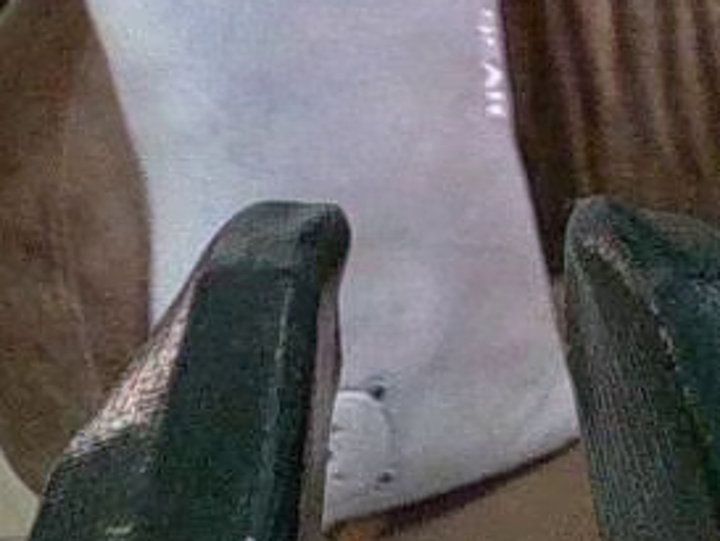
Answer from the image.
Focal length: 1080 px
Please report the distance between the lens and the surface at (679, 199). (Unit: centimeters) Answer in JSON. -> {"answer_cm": 78.4}
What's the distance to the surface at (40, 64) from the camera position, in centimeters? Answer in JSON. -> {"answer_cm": 62.9}
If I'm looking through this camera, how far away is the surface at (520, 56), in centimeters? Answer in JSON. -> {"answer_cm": 75.2}
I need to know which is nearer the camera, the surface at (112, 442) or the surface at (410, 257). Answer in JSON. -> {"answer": "surface at (112, 442)"}
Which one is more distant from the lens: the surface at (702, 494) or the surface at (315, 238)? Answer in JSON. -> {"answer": "surface at (315, 238)"}
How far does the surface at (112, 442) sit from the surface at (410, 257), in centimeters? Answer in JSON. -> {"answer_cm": 50.2}
